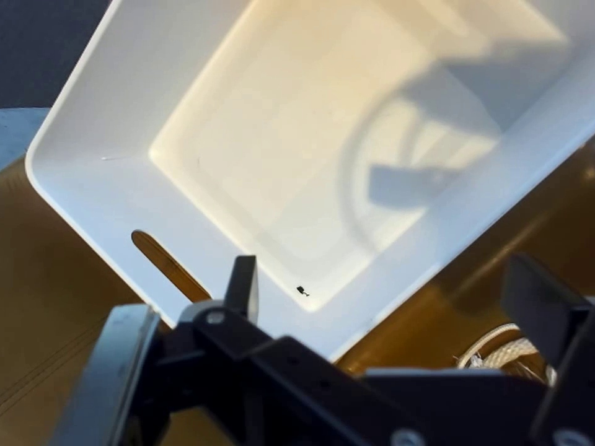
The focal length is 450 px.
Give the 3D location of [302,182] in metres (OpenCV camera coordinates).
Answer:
(0.005, -0.042, 0.473)

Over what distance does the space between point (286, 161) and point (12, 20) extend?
1138 mm

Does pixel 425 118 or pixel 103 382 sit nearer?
pixel 103 382

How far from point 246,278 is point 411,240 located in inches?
12.14

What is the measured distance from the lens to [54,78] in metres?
1.213

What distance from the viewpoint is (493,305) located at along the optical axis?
0.469 meters

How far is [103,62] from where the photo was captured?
35.5 centimetres

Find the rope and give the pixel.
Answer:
(509, 353)

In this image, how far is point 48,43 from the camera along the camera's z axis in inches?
46.99

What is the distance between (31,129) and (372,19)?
0.712 meters

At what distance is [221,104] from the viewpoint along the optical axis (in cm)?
47.3

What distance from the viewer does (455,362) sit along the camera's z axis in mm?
492

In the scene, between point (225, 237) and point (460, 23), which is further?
point (225, 237)

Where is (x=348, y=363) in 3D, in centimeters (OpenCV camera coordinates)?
(5.7, 16.0, 51.5)

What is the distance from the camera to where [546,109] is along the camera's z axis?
374 mm

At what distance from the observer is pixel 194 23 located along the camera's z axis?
16.20 inches

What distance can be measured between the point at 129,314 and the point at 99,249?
28.2 cm

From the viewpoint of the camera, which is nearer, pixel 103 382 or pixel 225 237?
pixel 103 382
